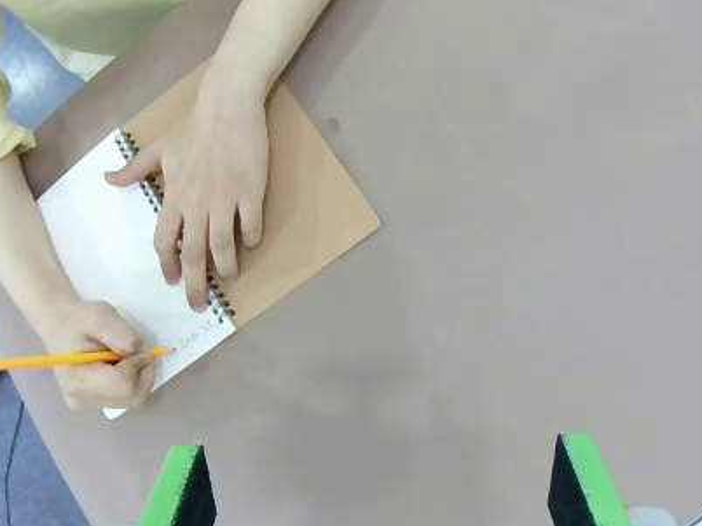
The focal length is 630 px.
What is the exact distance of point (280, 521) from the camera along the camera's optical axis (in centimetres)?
46.4

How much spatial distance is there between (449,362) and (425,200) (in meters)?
0.120

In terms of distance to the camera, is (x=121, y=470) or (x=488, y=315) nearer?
(x=488, y=315)

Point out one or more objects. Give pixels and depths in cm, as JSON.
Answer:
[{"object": "brown-covered spiral notebook", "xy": [306, 217], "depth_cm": 47.9}, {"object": "orange pencil", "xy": [55, 360], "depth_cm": 42.3}]

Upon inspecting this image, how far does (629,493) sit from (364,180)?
0.307m

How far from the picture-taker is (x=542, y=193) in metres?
0.444

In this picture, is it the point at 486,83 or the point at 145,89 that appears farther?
the point at 145,89

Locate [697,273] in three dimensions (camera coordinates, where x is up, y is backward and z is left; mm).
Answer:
(-8, -413, -252)

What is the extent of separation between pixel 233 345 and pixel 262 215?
103mm

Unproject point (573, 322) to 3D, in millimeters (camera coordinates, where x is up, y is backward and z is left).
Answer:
(-42, -431, -159)

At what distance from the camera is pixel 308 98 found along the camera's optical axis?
19.27 inches

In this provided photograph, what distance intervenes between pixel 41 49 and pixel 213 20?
54.82 inches

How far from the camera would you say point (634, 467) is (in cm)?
41.1

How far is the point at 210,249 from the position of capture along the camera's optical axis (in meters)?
0.461

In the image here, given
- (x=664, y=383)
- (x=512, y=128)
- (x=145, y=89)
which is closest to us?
(x=664, y=383)

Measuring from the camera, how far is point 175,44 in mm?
521

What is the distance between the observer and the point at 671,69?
42.8cm

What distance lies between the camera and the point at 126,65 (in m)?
0.531
